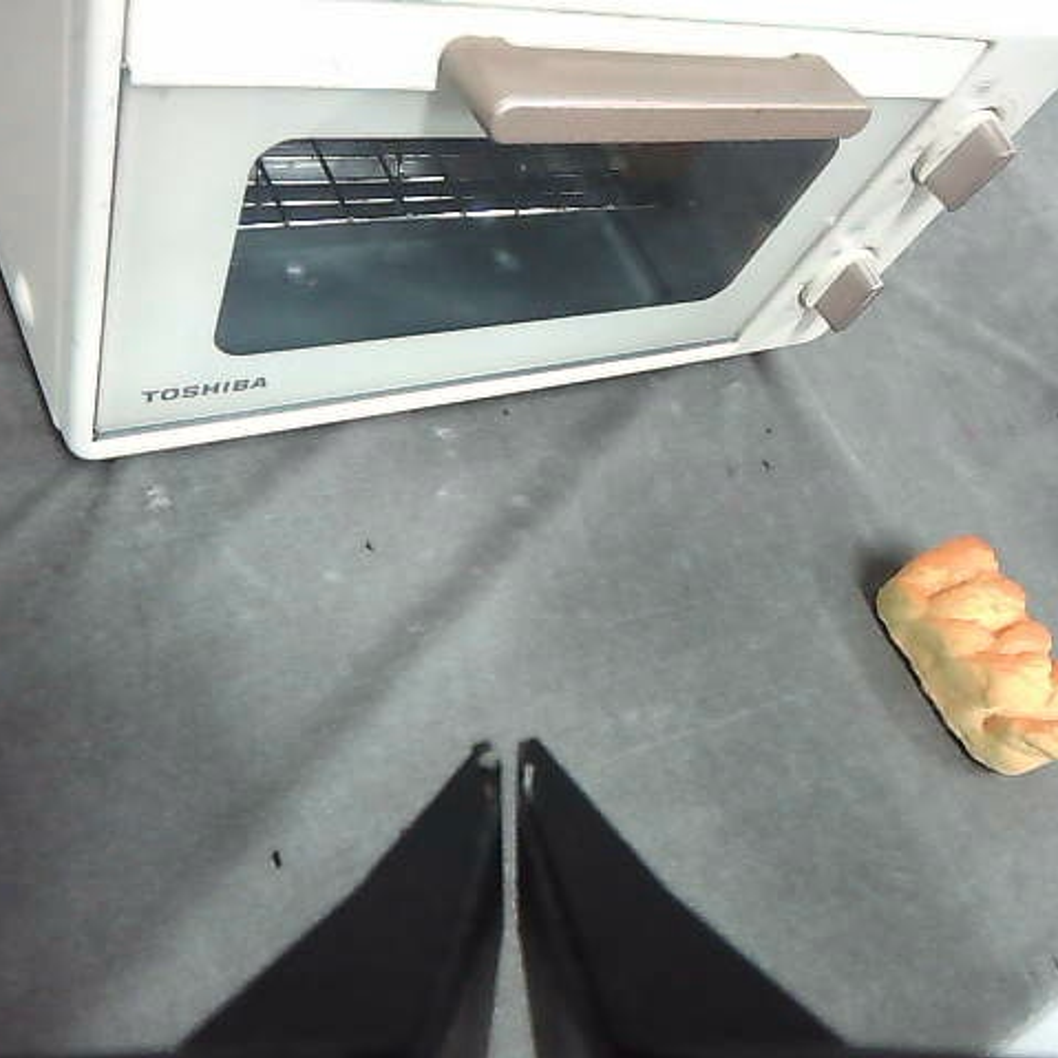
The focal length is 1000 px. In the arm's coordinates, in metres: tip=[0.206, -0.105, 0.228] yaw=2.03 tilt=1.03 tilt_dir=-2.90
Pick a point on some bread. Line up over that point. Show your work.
Bread: pixel (986, 654)
Going straight down, the gripper lands at: (274, 1033)
Offset right in the image ~ 0.273 m
Offset up in the image ~ 0.153 m
Image right, in the arm's axes = (cos(yaw), sin(yaw)) = (cos(2.03), sin(2.03)) = (-0.443, 0.896)
Image up, in the arm's axes = (-sin(yaw), cos(yaw)) = (-0.896, -0.443)
Move = offset right * image right + offset up * image up = 0.273 * (-0.443, 0.896) + 0.153 * (-0.896, -0.443) = (-0.258, 0.177) m
New position = tip + move = (0.206, -0.105) + (-0.258, 0.177) = (-0.052, 0.072) m
Distance to move = sqrt((-0.258)**2 + 0.177**2) = 0.313 m
Lined up to begin with (within 0.02 m)? 0.313 >= 0.02, so no
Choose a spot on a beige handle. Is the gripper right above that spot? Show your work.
Beige handle: pixel (661, 93)
Going straight down, the gripper lands at: (274, 1033)
Offset right in the image ~ 0.044 m
Offset up in the image ~ 0.189 m
Image right, in the arm's axes = (cos(yaw), sin(yaw)) = (cos(2.03), sin(2.03)) = (-0.443, 0.896)
Image up, in the arm's axes = (-sin(yaw), cos(yaw)) = (-0.896, -0.443)
Move = offset right * image right + offset up * image up = 0.044 * (-0.443, 0.896) + 0.189 * (-0.896, -0.443) = (-0.189, -0.044) m
New position = tip + move = (0.206, -0.105) + (-0.189, -0.044) = (0.017, -0.149) m
Distance to move = sqrt((-0.189)**2 + (-0.044)**2) = 0.194 m
Lined up (within 0.02 m)? 0.194 >= 0.02, so no
